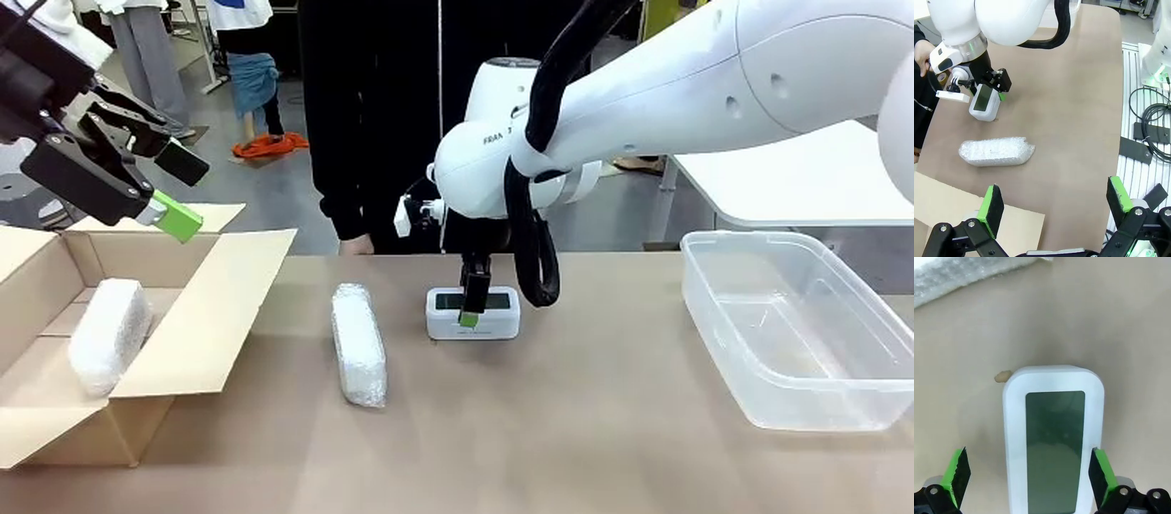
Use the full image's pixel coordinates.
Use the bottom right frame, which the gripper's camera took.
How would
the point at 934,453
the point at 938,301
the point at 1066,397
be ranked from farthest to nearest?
the point at 934,453, the point at 938,301, the point at 1066,397

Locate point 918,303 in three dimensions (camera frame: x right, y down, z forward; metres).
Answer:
(-0.102, -0.070, 0.155)

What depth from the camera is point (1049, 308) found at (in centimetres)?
17.9

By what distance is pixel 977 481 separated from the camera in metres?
0.20

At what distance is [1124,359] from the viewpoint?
7.58 inches

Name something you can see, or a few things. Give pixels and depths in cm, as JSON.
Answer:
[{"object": "clock", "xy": [1054, 440], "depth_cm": 15.2}]

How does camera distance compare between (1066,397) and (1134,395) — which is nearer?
(1066,397)

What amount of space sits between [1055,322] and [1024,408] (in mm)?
81

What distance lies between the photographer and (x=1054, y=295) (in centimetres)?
17.8

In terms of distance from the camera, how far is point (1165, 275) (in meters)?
0.18

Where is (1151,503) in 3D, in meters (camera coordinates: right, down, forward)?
(0.051, 0.052, 0.082)

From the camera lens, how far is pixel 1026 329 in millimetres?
181

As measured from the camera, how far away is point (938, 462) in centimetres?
19.7

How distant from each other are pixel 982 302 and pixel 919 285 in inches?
2.41

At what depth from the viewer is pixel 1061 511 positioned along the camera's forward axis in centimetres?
16.5

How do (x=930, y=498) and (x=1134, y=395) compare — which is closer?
(x=930, y=498)

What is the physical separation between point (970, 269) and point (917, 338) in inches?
3.29

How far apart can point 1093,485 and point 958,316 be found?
0.17m
